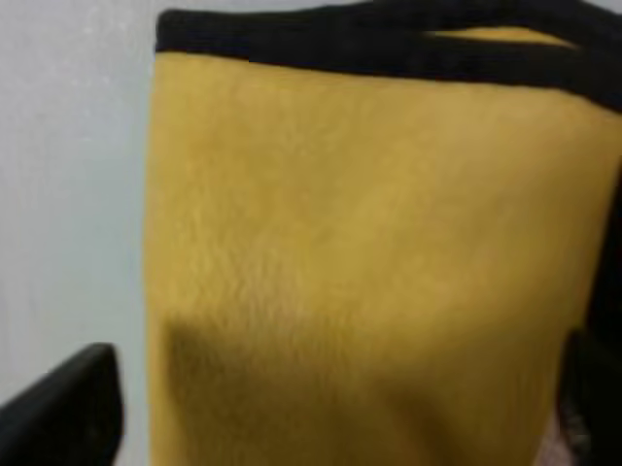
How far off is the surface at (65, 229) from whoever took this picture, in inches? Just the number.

7.3

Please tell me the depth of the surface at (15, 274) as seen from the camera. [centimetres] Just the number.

18.8

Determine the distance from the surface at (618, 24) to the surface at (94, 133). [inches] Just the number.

5.6

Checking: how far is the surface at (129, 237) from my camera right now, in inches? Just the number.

7.2

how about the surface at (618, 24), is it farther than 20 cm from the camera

No.

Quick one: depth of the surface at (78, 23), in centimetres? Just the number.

17.2

